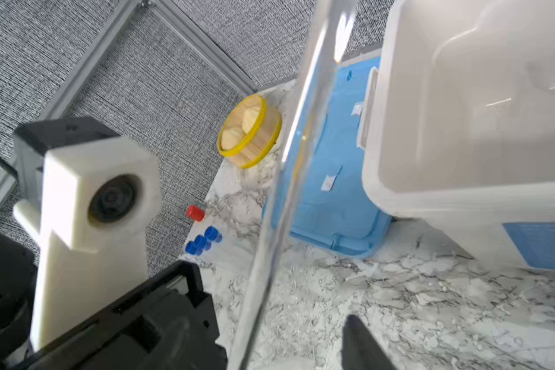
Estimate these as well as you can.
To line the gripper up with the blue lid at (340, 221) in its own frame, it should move 12.0 centimeters to the right and 16.6 centimeters down.
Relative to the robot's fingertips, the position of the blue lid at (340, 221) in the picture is higher.
